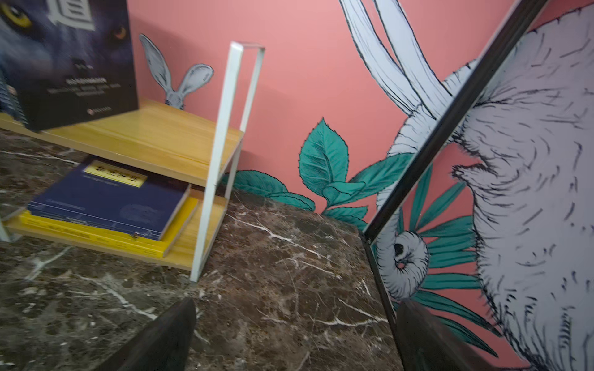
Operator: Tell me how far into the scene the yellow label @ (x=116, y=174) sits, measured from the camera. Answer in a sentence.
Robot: I'd say 39.2 centimeters.
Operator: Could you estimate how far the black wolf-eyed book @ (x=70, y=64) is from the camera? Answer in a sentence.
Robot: The black wolf-eyed book @ (x=70, y=64) sits about 24.9 centimeters away.
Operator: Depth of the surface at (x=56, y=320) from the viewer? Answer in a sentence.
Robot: I'd estimate 27.6 centimeters.
